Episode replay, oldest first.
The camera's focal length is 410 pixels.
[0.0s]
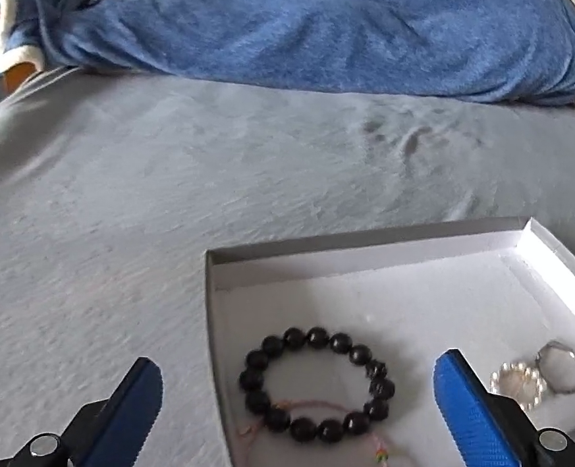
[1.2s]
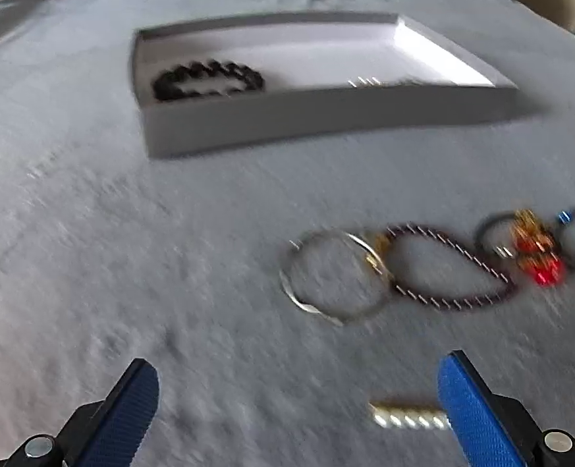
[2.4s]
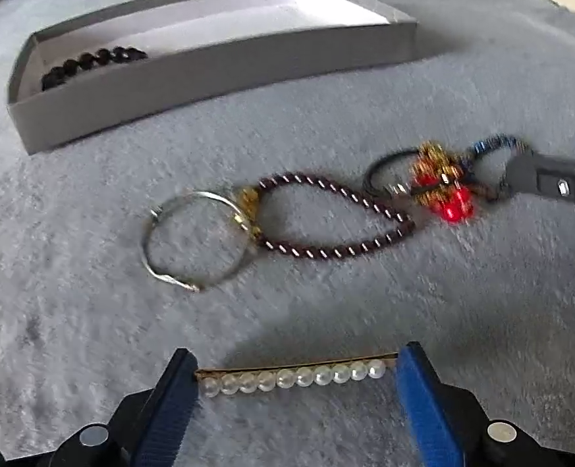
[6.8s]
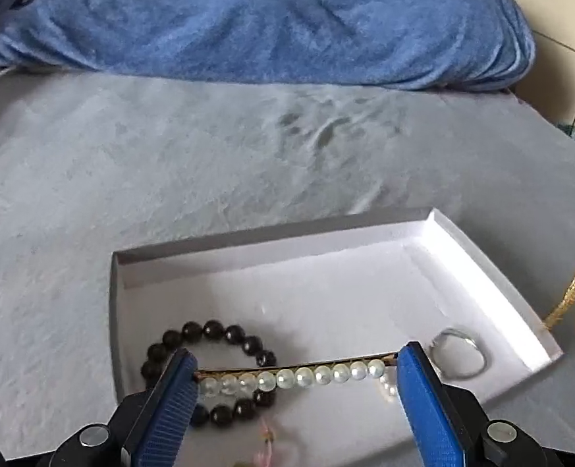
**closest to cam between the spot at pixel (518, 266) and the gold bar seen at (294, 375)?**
The gold bar seen at (294, 375) is in front.

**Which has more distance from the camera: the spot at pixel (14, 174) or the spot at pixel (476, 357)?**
Probably the spot at pixel (14, 174).

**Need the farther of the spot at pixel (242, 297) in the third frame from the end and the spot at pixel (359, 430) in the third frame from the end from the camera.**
Probably the spot at pixel (242, 297) in the third frame from the end.

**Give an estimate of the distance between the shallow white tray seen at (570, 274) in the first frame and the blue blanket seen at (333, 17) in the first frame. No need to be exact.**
Estimated: 66 cm.

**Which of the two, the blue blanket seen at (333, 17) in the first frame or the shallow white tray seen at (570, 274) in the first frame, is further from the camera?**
The blue blanket, by depth.

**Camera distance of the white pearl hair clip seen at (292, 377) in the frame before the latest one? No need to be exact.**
Estimated at 12 cm.

